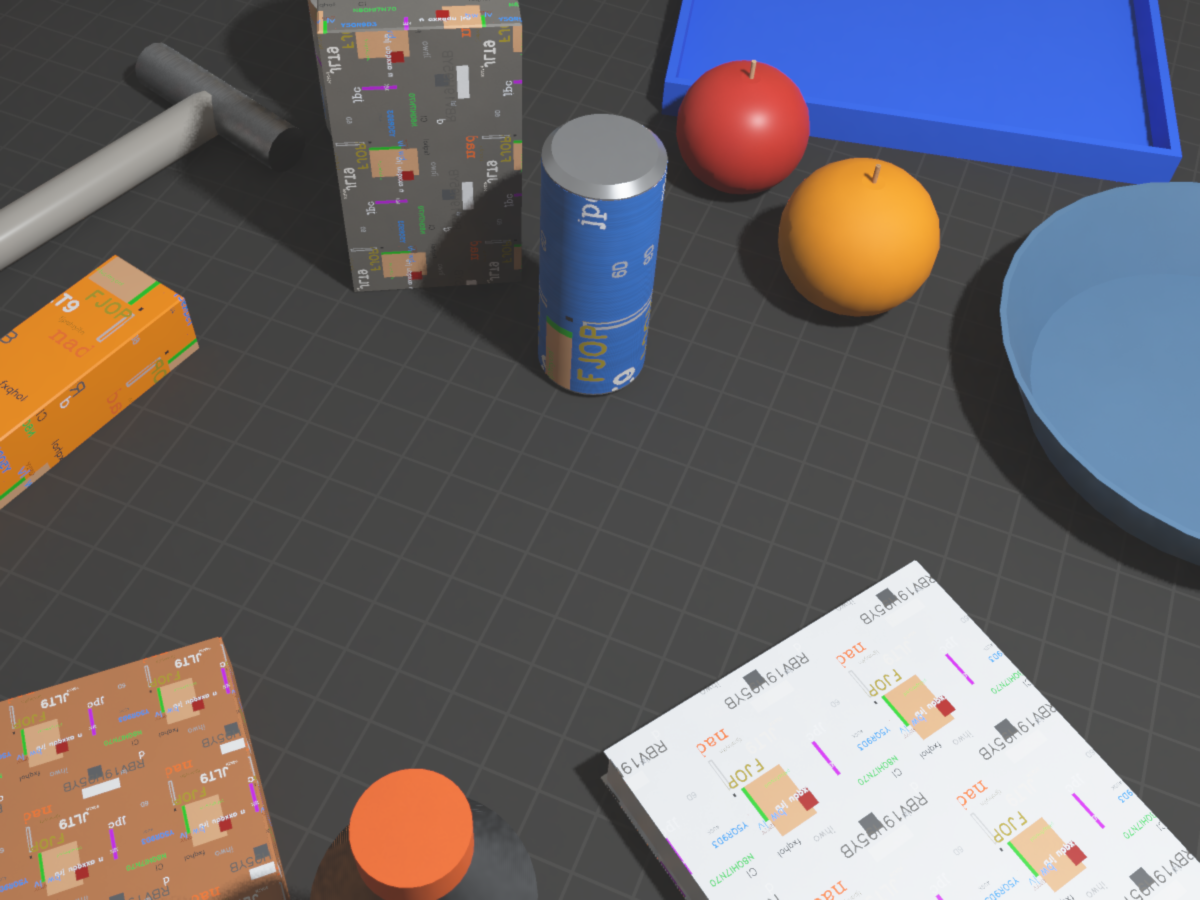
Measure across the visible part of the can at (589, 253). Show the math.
Actual span: about 5.1 cm
Endpoints: (540, 253), (656, 255)
Span in the image = sqrt((656 - 540)^2 + (255 - 253)^2) = 116 px
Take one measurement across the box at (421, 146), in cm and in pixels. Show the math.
Actual span: about 8.6 cm
Endpoints: (334, 146), (521, 146)
Span in the image = 521 - 334 = 187 px
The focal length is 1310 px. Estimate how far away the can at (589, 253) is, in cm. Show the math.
Depth = focal length * actual span / span in the image = 1310 * 5.1 / 116 = 57.6 cm
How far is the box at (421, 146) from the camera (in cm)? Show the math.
Depth = focal length * actual span / span in the image = 1310 * 8.6 / 187 = 60.2 cm
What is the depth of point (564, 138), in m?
0.550
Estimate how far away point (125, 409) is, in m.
0.621
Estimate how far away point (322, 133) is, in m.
0.746
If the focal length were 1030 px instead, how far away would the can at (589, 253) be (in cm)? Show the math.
Depth = focal length * actual span / span in the image = 1030 * 5.1 / 116 = 45.3 cm
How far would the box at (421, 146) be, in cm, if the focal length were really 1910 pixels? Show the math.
Depth = focal length * actual span / span in the image = 1910 * 8.6 / 187 = 87.8 cm
